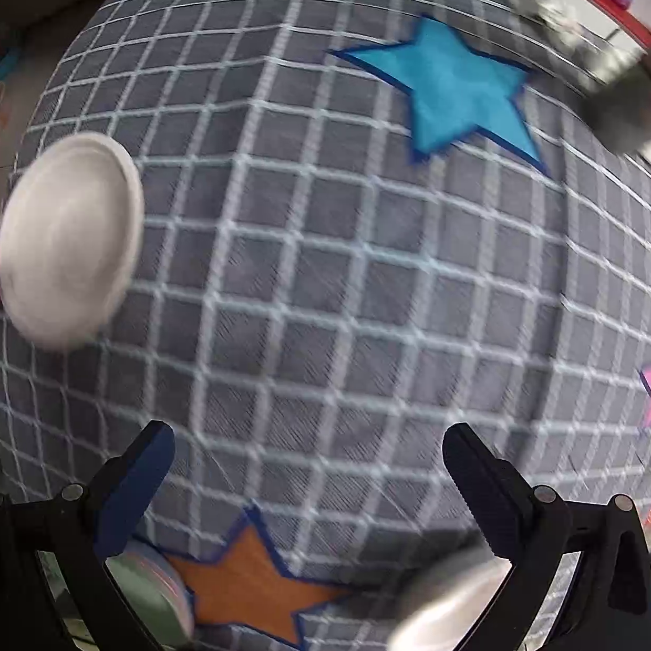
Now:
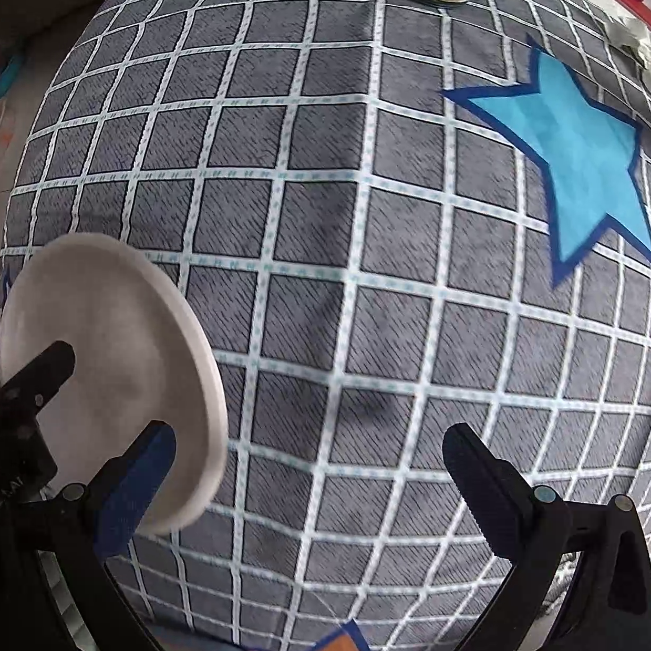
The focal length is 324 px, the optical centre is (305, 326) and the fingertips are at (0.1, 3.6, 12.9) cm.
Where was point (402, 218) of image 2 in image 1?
[284, 126]
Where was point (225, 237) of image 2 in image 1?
[168, 145]
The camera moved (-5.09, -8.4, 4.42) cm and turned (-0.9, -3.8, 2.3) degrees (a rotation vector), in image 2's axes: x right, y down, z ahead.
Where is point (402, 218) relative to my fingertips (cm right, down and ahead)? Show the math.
Same point in image 1: (284, 126)
Lens distortion: too large to triangulate
Depth by eye ≈ 13.6 cm
Right of the camera ≈ 4.4 cm
Down from the camera ≈ -4.9 cm
From the fingertips = (right, down, depth) − fingertips = (4.4, -4.9, 13.6) − (0.1, 3.6, 12.9) = (4.3, -8.5, 0.7) cm
Between the fingers? no
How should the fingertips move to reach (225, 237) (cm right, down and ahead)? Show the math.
Same point in image 1: (168, 145)
Lens distortion: too large to triangulate
Depth by eye ≈ 14.6 cm
Right of the camera ≈ -3.8 cm
Down from the camera ≈ -4.2 cm
From the fingertips = (right, down, depth) − fingertips = (-3.8, -4.2, 14.6) − (0.1, 3.6, 12.9) = (-3.9, -7.8, 1.7) cm
Between the fingers? no
